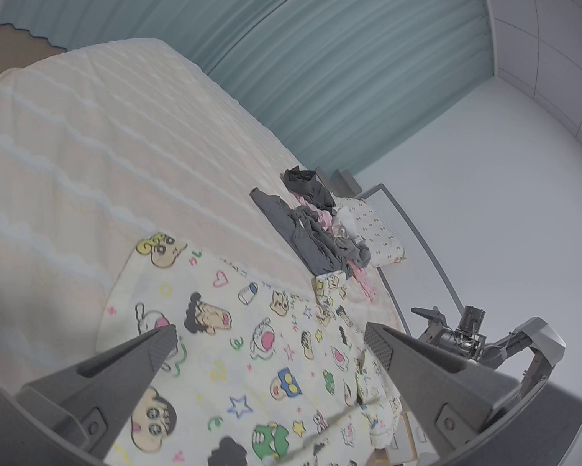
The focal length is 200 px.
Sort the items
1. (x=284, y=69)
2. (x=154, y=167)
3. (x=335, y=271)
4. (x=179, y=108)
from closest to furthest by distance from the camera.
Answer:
(x=154, y=167) < (x=179, y=108) < (x=335, y=271) < (x=284, y=69)

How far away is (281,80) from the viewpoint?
113.2 cm

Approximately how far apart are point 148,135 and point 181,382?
348mm

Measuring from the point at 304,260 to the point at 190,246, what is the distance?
1.111 feet

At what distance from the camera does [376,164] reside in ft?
6.442

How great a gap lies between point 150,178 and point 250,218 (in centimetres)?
20.3

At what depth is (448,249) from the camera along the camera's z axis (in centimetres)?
131.3

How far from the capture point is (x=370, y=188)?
6.290 ft

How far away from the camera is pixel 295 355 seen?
0.269 m

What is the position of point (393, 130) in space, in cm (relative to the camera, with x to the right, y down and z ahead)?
(102.9, -99.2, 172.3)

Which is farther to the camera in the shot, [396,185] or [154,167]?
[396,185]

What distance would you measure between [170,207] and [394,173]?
2.038 meters

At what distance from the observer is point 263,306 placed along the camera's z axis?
0.906 feet

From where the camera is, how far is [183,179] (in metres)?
0.282

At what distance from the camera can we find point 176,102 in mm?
389

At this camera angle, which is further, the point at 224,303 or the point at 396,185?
the point at 396,185

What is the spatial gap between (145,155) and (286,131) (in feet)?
4.677

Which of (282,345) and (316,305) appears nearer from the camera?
(282,345)

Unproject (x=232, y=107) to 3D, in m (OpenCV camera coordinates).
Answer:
(-0.256, -0.571, 0.782)

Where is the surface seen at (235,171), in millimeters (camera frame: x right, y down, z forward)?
(-131, -147, 447)

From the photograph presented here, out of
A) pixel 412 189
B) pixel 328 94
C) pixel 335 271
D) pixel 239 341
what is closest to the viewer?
pixel 239 341

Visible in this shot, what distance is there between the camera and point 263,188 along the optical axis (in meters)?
0.525

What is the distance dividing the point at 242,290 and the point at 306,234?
26.9cm
